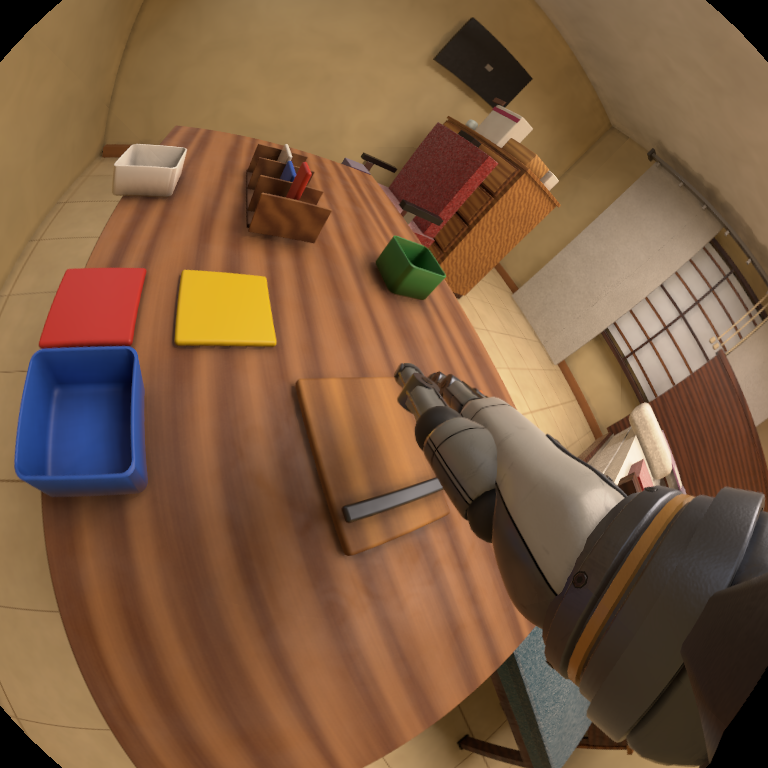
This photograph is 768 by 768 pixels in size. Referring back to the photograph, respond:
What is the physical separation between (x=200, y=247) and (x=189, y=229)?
0.043 meters

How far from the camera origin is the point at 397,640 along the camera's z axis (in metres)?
0.188

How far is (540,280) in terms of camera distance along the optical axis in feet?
10.826

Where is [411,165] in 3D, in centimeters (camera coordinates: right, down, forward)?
(18.5, -147.4, 166.2)

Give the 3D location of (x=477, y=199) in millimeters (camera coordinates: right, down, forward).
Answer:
(644, -1271, 1744)

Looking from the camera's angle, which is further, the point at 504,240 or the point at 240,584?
the point at 504,240

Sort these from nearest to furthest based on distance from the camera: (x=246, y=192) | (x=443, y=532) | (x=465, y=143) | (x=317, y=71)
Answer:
(x=443, y=532) → (x=246, y=192) → (x=465, y=143) → (x=317, y=71)

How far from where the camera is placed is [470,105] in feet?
6.577

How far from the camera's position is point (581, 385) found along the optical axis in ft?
10.545

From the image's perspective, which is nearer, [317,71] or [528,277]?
[317,71]

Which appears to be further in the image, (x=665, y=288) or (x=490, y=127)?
(x=665, y=288)

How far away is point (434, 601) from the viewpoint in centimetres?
22.5

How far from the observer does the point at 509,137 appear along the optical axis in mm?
1641

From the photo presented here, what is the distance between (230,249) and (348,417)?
0.837 feet

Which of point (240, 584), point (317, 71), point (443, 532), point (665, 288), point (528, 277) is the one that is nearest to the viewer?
point (240, 584)

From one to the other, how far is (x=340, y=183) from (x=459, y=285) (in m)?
1.981

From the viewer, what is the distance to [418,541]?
254 mm

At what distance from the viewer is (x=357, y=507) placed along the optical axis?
0.692ft

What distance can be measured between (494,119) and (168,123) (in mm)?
2642

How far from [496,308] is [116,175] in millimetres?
3311

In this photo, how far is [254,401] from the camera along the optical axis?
0.793 feet

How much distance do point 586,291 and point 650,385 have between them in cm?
131.5

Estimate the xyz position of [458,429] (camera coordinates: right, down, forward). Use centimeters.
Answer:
(2.8, 1.7, 11.1)
